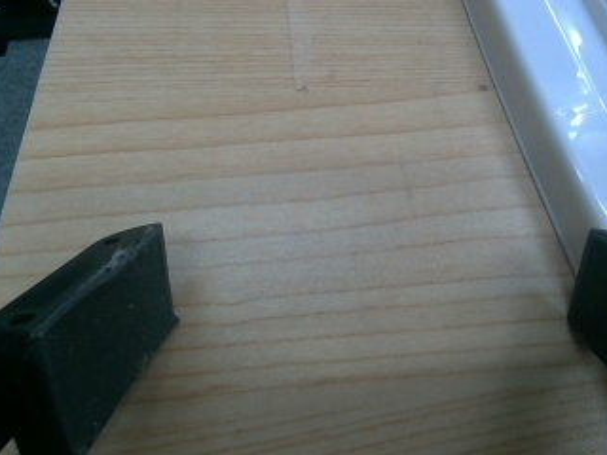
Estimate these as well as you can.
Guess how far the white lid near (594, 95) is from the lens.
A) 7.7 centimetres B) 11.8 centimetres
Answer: B
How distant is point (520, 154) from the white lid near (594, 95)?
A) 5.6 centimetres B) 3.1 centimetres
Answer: B
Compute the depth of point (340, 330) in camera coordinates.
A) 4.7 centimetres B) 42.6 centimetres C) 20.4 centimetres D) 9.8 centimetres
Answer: D
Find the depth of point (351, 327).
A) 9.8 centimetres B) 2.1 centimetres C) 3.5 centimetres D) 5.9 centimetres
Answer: A
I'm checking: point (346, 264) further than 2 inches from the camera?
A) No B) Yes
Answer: B
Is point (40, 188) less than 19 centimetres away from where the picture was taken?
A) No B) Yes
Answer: B
